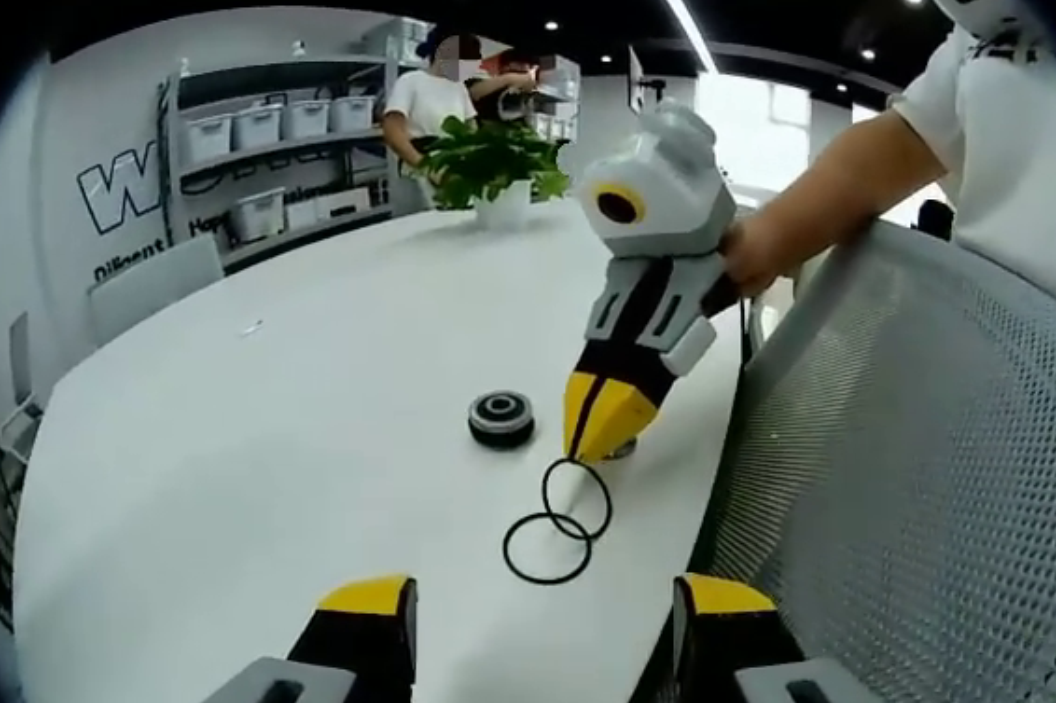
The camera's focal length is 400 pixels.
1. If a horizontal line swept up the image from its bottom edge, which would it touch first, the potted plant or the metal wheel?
The metal wheel.
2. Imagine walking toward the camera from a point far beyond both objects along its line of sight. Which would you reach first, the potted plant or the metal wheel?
The potted plant.
